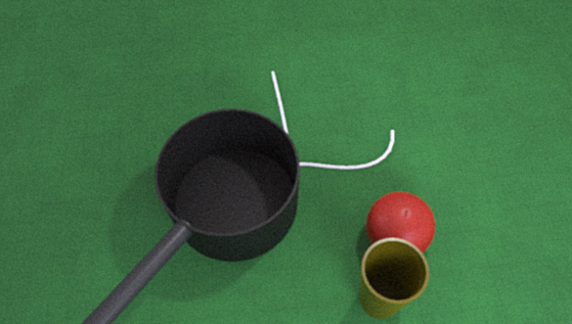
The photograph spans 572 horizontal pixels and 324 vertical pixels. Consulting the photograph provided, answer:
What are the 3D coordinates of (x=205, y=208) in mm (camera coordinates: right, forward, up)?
(-105, 688, -61)

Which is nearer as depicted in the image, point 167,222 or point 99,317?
point 99,317

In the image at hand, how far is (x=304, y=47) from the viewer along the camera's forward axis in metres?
0.83

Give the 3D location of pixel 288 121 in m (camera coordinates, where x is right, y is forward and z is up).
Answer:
(0.005, 0.758, 0.058)

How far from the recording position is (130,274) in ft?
1.77

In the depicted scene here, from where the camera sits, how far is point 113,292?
20.72 inches

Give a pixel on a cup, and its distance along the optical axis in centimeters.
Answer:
[391,277], 61.7 centimeters

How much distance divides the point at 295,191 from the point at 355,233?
4.68 inches

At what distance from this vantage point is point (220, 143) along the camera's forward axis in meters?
0.71

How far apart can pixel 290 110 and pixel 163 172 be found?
0.728 ft

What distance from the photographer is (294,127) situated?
0.75 m

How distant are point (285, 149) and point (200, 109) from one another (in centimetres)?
17.5

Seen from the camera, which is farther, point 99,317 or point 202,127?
point 202,127

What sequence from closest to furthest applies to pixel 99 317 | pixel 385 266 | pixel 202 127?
pixel 99 317, pixel 385 266, pixel 202 127

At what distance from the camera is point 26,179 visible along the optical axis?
2.357ft

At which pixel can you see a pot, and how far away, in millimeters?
(213, 195), 697 millimeters

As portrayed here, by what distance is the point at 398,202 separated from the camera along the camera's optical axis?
2.001 ft

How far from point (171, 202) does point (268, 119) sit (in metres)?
0.16

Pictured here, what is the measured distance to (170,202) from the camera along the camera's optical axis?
664 millimetres
